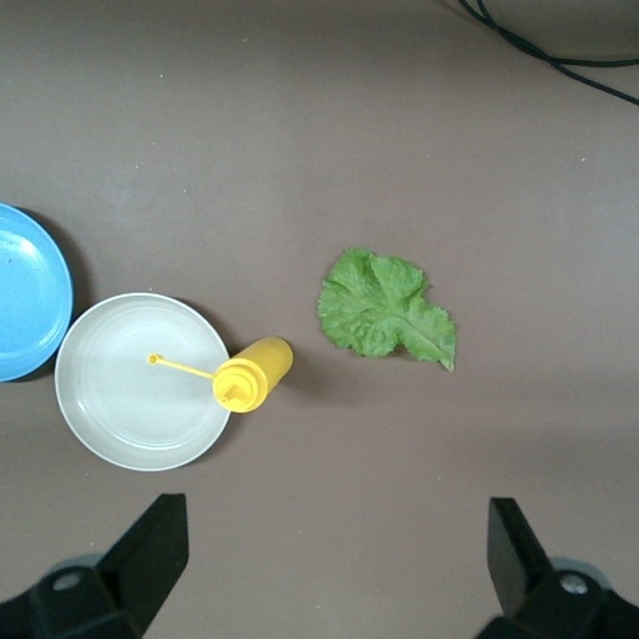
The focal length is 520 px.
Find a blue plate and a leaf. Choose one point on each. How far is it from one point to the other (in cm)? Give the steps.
Blue plate: at (9, 292), depth: about 56.5 cm
Leaf: at (374, 309), depth: about 55.6 cm
Offset across the image: about 40.4 cm
Depth offset = 56.5 - 55.6 = 0.9 cm
Straight-line distance = sqrt(offset across the image^2 + depth offset^2) = sqrt(40.4^2 + 0.9^2) = 40.4 cm
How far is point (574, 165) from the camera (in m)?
0.55
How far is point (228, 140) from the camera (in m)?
0.55
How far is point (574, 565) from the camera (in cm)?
59.7
